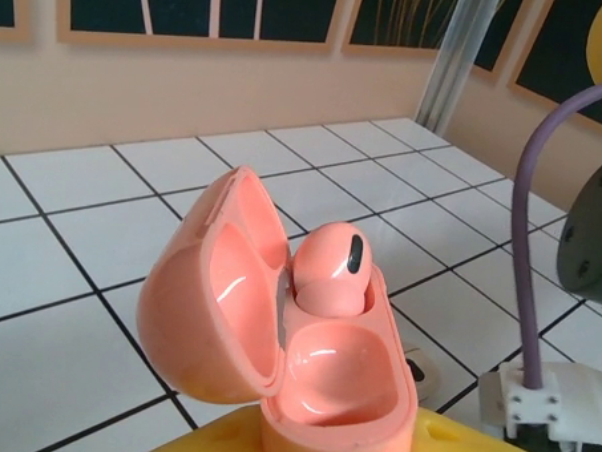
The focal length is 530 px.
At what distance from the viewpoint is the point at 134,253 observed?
1.340 feet

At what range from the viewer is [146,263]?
0.401 metres

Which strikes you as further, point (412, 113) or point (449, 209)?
point (412, 113)

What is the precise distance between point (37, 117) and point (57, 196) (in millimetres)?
86

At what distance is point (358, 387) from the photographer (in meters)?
0.077

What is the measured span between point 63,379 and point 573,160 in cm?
70.9

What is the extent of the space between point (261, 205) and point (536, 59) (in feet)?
2.543

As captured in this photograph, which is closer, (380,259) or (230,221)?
(230,221)

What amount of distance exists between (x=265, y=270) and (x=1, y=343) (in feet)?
0.935

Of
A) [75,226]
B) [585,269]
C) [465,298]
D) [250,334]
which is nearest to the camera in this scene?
[250,334]

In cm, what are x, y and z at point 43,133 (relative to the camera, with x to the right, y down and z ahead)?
(-23.6, -8.4, 49.0)

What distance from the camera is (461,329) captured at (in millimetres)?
429

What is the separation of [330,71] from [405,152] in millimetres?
151

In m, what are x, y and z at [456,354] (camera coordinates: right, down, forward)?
(0.121, 0.100, 0.400)

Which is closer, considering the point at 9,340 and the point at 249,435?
the point at 249,435

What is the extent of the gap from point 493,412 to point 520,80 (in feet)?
2.194

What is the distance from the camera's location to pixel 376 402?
74mm

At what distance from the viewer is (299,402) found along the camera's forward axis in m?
0.073

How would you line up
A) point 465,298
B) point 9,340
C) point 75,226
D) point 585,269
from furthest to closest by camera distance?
point 465,298 > point 75,226 > point 9,340 > point 585,269

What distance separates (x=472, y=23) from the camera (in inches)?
31.27

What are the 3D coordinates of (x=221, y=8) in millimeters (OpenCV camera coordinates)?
(-80, -218, 540)

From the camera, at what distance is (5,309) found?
0.332 m

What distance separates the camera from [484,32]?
2.618 ft
